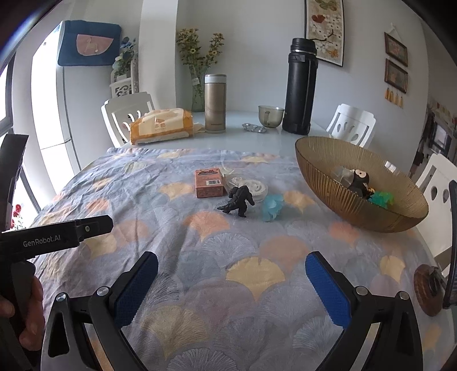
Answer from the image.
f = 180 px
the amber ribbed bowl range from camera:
32 cm
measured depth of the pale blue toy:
21 cm
